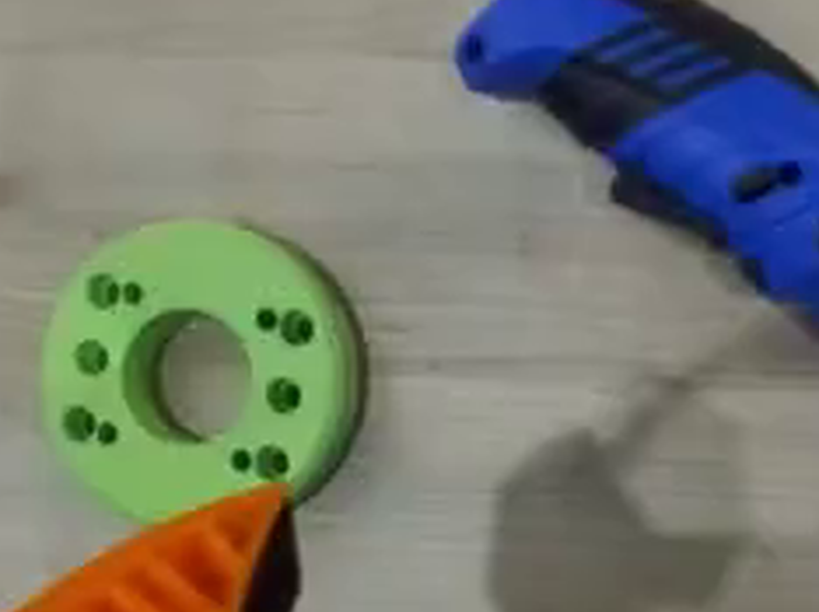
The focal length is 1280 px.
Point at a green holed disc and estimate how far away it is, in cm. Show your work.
Position in the image: (183, 271)
Edges: (43, 370), (362, 370)
Span in the image = 362 - 43 = 319 px
Physical span ≈ 9.1 cm
Depth = focal length × physical span / span in the image = 1280 × 9.1 / 319 = 36.5 cm
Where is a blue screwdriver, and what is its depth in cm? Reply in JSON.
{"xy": [796, 176], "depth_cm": 31.9}
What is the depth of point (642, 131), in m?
0.328
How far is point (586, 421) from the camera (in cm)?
36.6
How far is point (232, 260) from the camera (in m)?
0.358
